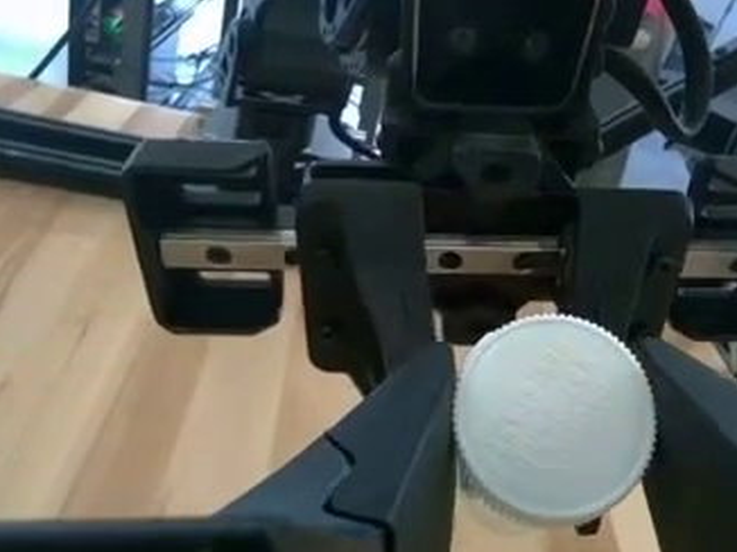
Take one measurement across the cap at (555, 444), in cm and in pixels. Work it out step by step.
Real span ≈ 2.6 cm
Edges: (555, 315), (555, 525)
Span in the image = 525 - 315 = 210 px
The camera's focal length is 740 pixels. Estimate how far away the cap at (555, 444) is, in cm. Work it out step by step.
Distance from the camera = focal length * real span / span in the image = 740 * 2.6 / 210 = 9.2 cm
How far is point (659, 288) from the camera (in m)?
0.180
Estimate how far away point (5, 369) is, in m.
0.359
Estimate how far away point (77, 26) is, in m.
2.224
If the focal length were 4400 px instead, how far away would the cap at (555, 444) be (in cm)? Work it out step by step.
Distance from the camera = focal length * real span / span in the image = 4400 * 2.6 / 210 = 54.5 cm
